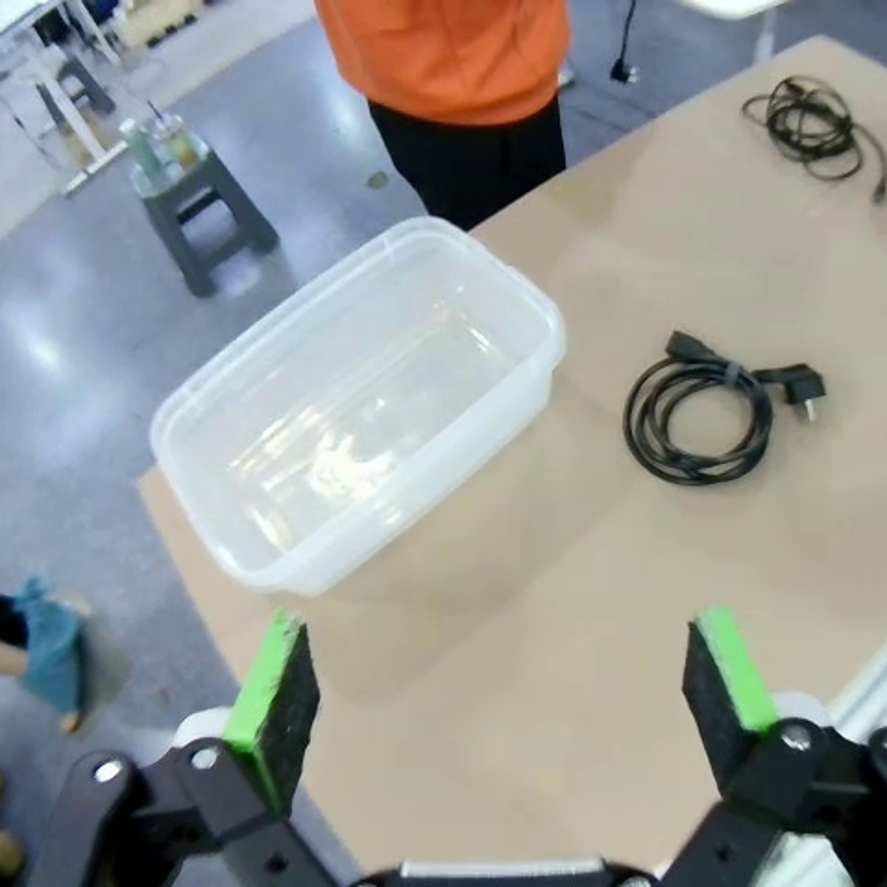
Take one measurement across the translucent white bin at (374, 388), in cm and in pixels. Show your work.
True span ≈ 22.5 cm
Edge pixels: (281, 305), (439, 500)
Span in the image = √((439 − 281)² + (500 − 305)²) = 251 px
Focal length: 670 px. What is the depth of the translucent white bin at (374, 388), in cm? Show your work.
Depth = focal length × true span / span in the image = 670 × 22.5 / 251 = 60.1 cm
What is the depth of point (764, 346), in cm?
61.6
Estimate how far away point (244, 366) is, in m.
0.566
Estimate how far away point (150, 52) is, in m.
3.195
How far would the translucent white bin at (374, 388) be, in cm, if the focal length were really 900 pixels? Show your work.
Depth = focal length × true span / span in the image = 900 × 22.5 / 251 = 80.7 cm
